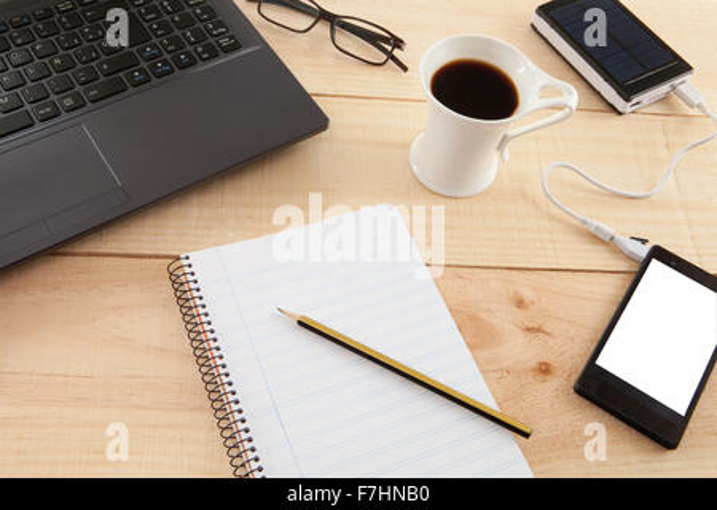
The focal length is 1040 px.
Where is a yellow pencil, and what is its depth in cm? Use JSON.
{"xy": [410, 375], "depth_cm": 56.6}
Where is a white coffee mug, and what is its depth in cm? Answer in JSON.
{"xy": [478, 139], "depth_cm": 59.3}
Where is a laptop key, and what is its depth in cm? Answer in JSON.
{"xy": [105, 90], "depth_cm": 61.4}
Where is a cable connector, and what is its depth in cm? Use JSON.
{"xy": [619, 241], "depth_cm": 62.2}
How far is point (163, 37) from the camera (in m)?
0.633
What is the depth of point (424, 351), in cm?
57.9
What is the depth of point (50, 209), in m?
0.580
